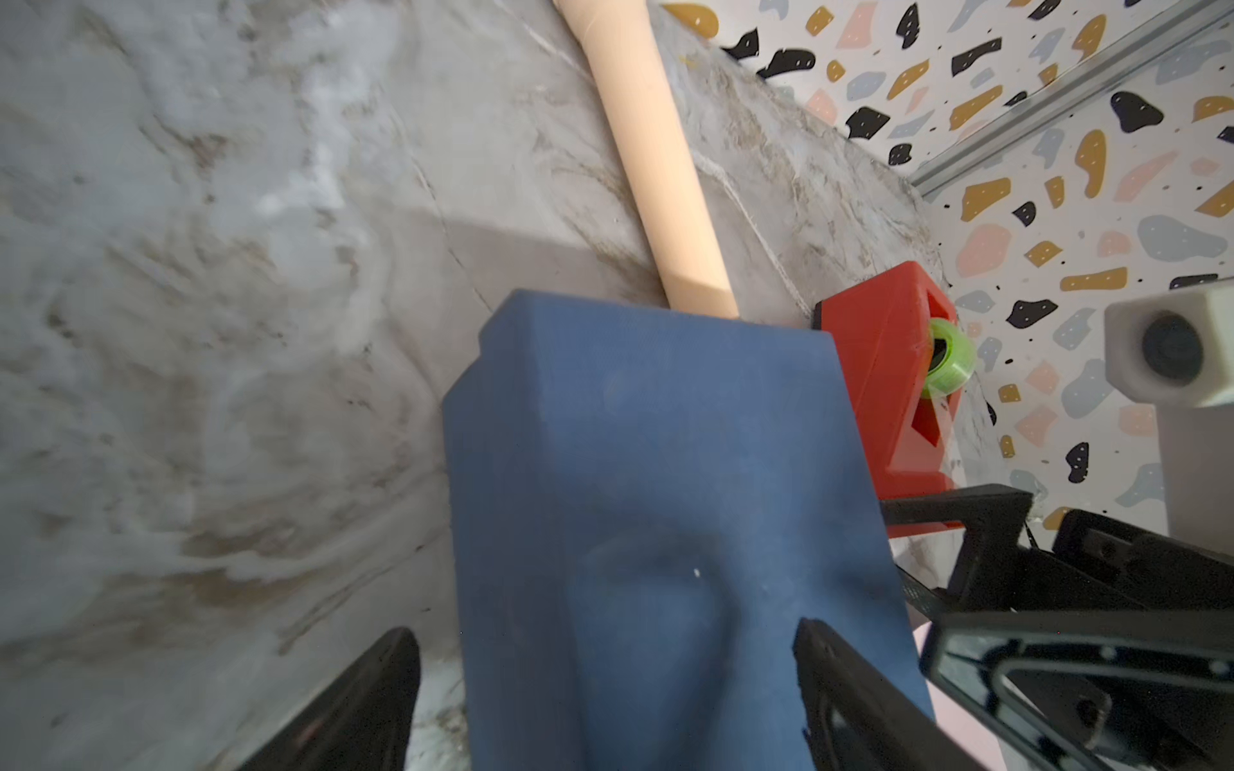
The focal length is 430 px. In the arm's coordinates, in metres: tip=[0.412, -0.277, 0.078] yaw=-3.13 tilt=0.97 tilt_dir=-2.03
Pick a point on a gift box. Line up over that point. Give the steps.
Gift box: at (655, 502)
Going straight down, the gripper lands at: (605, 658)
Gap right in the picture ≈ 0.006 m
Gap up in the picture ≈ 0.031 m
Picture right, in the arm's axes = (cos(yaw), sin(yaw)) = (cos(-3.13), sin(-3.13)) = (-1.000, -0.012)
Picture up, in the arm's axes = (-sin(yaw), cos(yaw)) = (0.012, -1.000)
Move = gap right × picture right + gap up × picture up = 0.006 × (-1.000, -0.012) + 0.031 × (0.012, -1.000) = (-0.006, -0.031) m
Goal = tip + move = (0.412, -0.277) + (-0.006, -0.031) = (0.406, -0.308) m
Distance to move = √((-0.006)² + (-0.031)²) = 0.032 m
Lined up to begin with (within 0.02 m)? 0.032 ≥ 0.02, so no
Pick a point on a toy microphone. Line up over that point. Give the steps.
Toy microphone: at (655, 168)
Going straight down, the gripper lands at: (605, 658)
Gap right in the picture ≈ 0.050 m
Gap up in the picture ≈ 0.191 m
Picture right, in the arm's axes = (cos(yaw), sin(yaw)) = (cos(-3.13), sin(-3.13)) = (-1.000, -0.012)
Picture up, in the arm's axes = (-sin(yaw), cos(yaw)) = (0.012, -1.000)
Move = gap right × picture right + gap up × picture up = 0.050 × (-1.000, -0.012) + 0.191 × (0.012, -1.000) = (-0.048, -0.192) m
Goal = tip + move = (0.412, -0.277) + (-0.048, -0.192) = (0.364, -0.469) m
Distance to move = √((-0.048)² + (-0.192)²) = 0.198 m
Lined up to begin with (within 0.02 m)? 0.198 ≥ 0.02, so no
